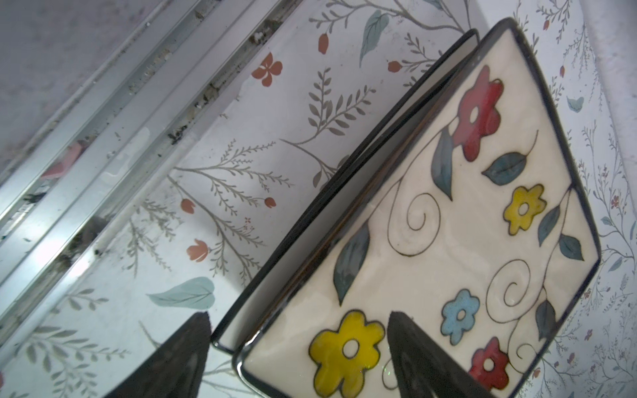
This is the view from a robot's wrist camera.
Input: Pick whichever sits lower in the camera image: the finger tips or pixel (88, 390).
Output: Pixel (88, 390).
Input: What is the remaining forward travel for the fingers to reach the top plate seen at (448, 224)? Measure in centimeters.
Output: Roughly 5.0 cm.
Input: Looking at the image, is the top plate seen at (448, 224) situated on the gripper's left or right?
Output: Right.
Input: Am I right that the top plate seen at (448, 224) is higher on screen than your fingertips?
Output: Yes.
